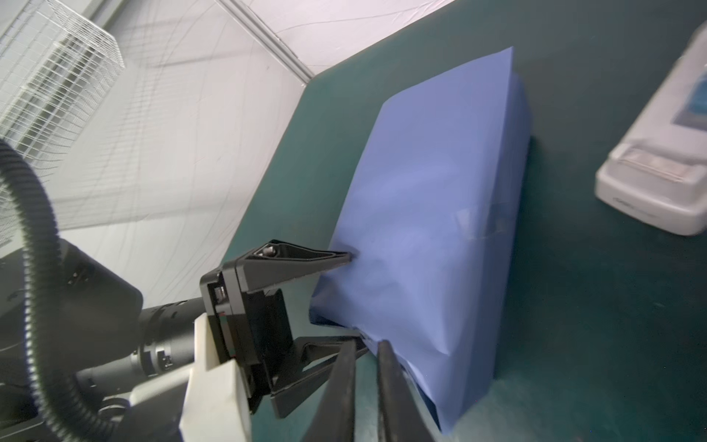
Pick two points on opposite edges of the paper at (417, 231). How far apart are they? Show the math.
Real size ≈ 14.0 cm
Opposite edges: (338, 219), (513, 247)
Size in pixels = √((513 − 338)² + (247 − 219)²) = 177 px
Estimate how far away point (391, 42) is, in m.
0.489
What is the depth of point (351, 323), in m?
0.177
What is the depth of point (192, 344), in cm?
17.3
